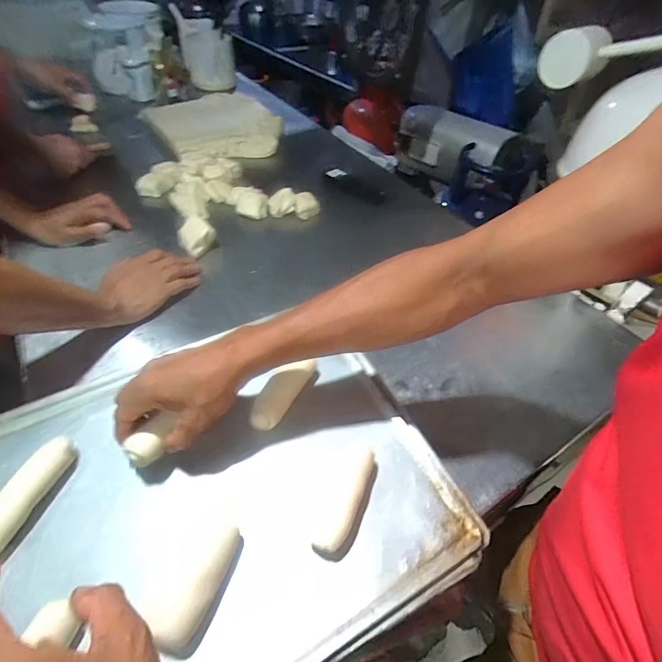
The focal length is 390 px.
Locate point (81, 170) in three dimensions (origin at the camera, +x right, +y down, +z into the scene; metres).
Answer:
(-0.568, -0.365, 0.877)

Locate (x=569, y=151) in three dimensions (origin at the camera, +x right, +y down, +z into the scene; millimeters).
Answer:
(455, -343, 737)

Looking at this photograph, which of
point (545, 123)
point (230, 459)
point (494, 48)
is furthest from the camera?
point (545, 123)

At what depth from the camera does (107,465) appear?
1.286ft

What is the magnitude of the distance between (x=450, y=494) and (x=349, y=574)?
122 mm

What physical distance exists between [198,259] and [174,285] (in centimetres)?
9.5

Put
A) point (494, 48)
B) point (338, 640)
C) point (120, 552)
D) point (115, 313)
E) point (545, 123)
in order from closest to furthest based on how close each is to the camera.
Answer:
point (338, 640), point (120, 552), point (115, 313), point (494, 48), point (545, 123)

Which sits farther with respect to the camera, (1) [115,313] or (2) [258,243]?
(2) [258,243]

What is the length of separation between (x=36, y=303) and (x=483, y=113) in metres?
1.443

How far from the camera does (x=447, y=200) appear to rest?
1222mm

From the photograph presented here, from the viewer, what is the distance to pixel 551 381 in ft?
1.866

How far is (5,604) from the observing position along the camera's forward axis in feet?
0.966

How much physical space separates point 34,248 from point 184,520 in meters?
0.617

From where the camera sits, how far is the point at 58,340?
56.7 centimetres

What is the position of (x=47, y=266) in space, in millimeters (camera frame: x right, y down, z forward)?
(-520, -118, 707)

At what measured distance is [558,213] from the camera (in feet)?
0.839

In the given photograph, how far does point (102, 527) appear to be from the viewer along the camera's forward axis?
35.0 centimetres

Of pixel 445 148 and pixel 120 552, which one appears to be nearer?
pixel 120 552

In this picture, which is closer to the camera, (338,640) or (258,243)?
(338,640)

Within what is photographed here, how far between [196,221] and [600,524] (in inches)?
26.79

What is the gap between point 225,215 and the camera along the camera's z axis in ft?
2.613

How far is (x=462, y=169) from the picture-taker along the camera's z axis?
1169 millimetres

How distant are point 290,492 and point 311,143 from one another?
36.98 inches
